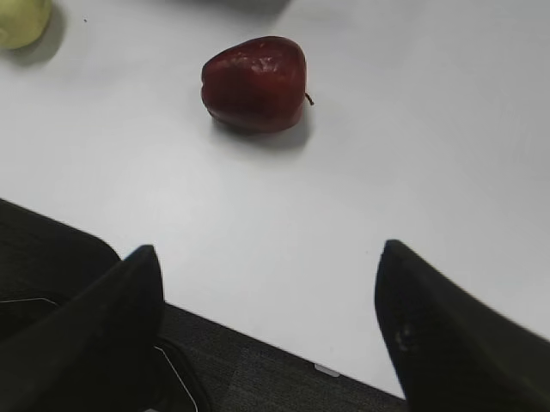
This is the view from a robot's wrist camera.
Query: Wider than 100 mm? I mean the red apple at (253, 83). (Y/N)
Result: N
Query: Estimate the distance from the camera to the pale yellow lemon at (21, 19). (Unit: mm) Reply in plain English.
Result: 326 mm.
